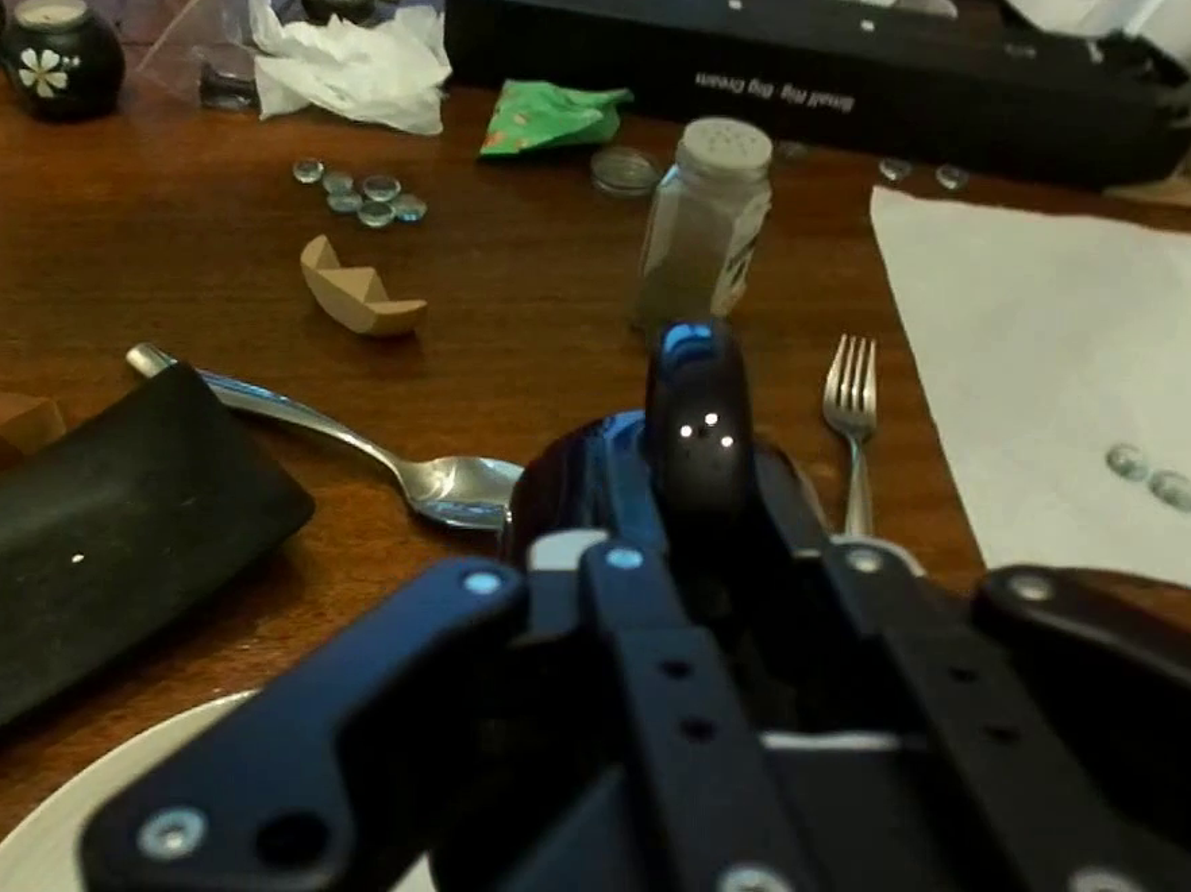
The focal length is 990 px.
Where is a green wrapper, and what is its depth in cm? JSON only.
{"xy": [550, 119], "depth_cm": 59.8}
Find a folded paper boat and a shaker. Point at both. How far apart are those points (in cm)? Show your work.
Folded paper boat: pixel (359, 298), depth ≈ 46.7 cm
Shaker: pixel (709, 224), depth ≈ 44.5 cm
Difference across the image ≈ 16.3 cm
Depth difference = 46.7 - 44.5 = 2.2 cm
Straight-line distance = √(difference across the image² + depth difference²) = √(16.3² + 2.2²) = 16.4 cm
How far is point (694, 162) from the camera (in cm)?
43.0
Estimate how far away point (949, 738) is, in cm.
8.8
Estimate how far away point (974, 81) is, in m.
0.600
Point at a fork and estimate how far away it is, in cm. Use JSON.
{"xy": [850, 393], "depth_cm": 47.6}
